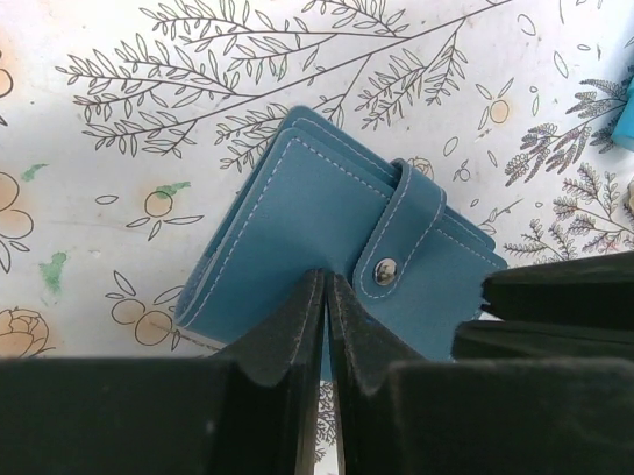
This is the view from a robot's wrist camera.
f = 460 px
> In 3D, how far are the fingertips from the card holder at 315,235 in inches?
My estimate: 0.6 inches.
